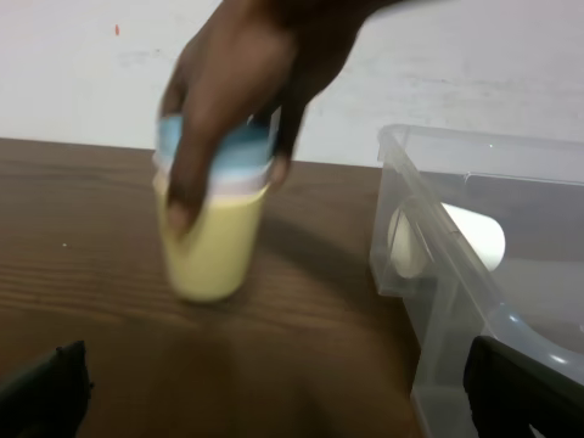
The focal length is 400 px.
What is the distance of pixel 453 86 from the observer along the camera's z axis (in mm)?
554

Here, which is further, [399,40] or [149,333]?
[399,40]

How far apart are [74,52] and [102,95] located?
63mm

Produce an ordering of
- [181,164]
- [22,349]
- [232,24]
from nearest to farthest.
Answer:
[232,24] < [181,164] < [22,349]

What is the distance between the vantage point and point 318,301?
13.94 inches

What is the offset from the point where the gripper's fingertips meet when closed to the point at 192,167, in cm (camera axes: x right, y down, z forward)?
(-4.2, -5.9, 9.7)

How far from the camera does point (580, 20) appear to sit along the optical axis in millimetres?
518

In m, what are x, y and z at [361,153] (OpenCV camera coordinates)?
(0.104, -0.098, 0.604)

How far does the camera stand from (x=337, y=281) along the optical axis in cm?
38.0

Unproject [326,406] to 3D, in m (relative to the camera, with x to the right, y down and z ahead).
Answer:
(0.023, 0.127, 0.267)

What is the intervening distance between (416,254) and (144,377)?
0.219m

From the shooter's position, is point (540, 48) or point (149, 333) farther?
point (540, 48)

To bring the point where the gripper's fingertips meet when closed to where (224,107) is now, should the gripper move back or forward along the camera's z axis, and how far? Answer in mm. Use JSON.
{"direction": "forward", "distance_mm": 83}

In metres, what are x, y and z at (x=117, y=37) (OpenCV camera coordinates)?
(-0.232, -0.241, 0.509)

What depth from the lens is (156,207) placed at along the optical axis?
455mm

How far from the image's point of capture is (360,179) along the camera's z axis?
580 mm

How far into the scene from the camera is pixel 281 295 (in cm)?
35.6

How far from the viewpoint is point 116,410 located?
24.4 cm

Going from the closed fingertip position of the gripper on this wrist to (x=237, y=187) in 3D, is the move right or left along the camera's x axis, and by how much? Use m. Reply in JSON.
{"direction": "left", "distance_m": 0.024}

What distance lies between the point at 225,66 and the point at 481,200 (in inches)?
12.39

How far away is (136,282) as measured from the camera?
1.132 feet

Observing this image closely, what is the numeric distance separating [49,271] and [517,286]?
0.444 meters

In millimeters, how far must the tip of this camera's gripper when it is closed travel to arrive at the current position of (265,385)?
199

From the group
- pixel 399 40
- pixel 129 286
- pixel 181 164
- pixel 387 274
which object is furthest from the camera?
pixel 399 40

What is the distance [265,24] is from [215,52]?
25mm

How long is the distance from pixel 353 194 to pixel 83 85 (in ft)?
1.336

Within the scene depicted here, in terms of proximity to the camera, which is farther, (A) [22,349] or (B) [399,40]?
(B) [399,40]
